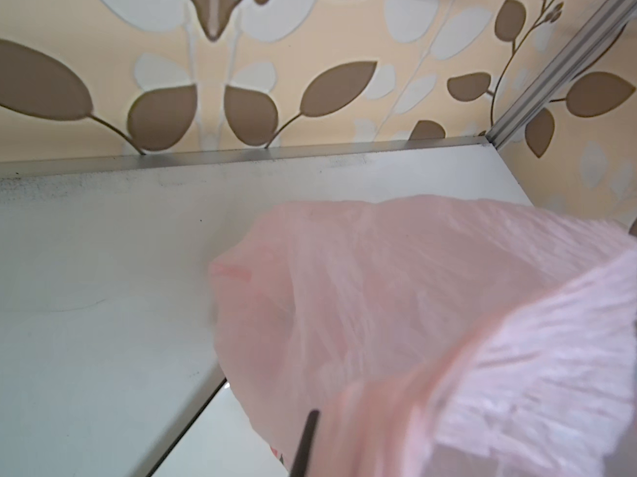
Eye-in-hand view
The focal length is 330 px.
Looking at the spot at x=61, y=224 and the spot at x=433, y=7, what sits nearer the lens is the spot at x=61, y=224.
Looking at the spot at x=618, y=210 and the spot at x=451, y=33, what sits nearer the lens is the spot at x=451, y=33.
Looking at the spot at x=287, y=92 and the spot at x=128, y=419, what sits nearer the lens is the spot at x=128, y=419.
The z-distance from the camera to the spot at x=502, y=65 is 533 mm.
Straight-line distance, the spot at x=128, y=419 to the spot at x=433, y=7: 517 mm.
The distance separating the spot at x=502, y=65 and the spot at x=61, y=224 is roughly 648 mm.
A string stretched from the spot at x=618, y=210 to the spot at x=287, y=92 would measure 590 mm.
